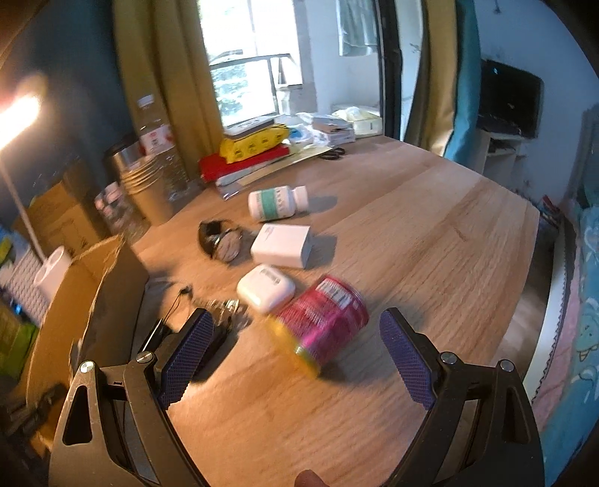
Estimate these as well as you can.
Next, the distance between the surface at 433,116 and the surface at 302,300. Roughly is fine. 105 cm.
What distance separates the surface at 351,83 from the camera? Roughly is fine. 203 cm.
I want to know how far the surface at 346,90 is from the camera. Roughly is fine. 207 cm.
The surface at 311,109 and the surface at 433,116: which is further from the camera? The surface at 311,109.
